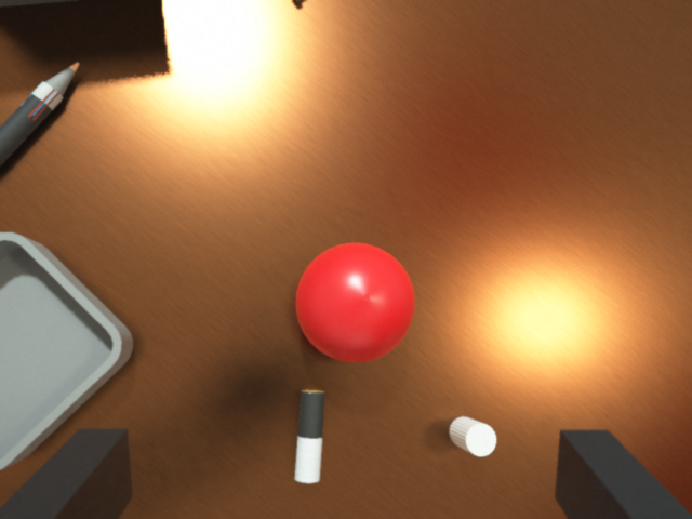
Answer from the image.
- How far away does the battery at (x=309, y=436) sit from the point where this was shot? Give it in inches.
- Approximately 12.0 in
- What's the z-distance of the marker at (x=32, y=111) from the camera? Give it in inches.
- Approximately 12.2 in
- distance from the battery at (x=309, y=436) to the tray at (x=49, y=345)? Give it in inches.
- Approximately 6.1 in
